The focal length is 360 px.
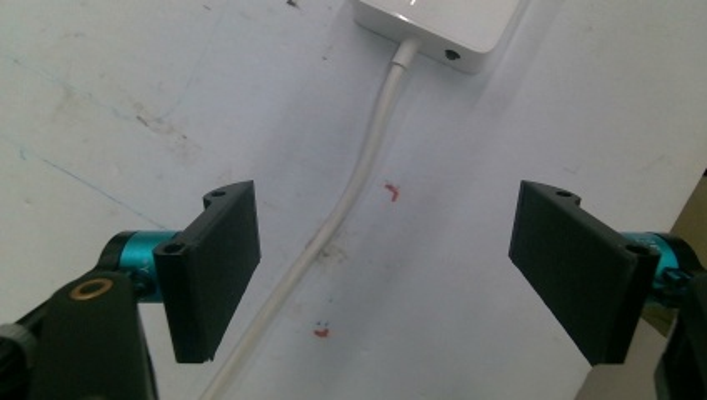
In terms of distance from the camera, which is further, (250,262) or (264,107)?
(264,107)

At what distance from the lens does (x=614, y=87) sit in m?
0.20

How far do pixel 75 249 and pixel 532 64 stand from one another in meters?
0.32

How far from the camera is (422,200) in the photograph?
8.45 inches

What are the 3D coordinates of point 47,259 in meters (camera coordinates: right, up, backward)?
(-0.212, -0.041, -0.248)

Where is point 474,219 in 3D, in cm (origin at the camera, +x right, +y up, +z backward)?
(7.0, -1.1, -21.0)

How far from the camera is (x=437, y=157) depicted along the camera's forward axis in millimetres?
214

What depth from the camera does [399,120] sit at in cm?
21.7

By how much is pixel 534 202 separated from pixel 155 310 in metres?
0.23

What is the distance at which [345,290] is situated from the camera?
220mm

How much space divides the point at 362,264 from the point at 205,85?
0.501 feet

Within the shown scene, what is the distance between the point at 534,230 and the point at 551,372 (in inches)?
5.76

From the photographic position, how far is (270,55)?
229 millimetres

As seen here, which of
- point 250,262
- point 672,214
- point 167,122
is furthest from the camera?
point 167,122

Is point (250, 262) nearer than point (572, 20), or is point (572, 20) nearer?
point (250, 262)

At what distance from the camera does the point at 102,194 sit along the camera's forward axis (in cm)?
24.3

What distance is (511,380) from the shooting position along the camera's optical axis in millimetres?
206
